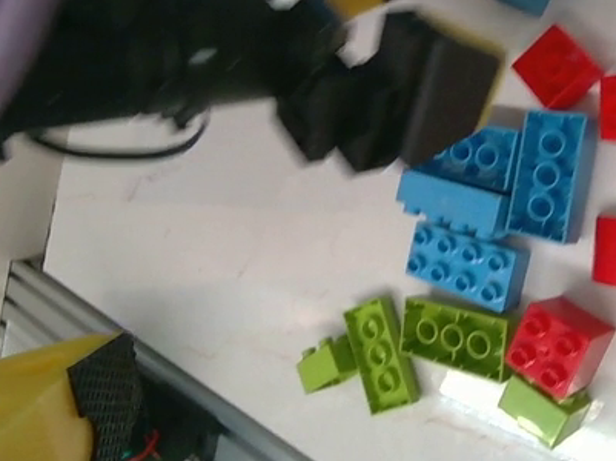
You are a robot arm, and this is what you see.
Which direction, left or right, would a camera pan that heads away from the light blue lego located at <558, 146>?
Left.

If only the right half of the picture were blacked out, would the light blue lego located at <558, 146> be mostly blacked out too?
Yes.

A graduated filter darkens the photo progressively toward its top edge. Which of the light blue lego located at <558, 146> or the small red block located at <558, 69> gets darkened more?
The small red block.

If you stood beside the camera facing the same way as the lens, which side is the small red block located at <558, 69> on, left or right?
Right.

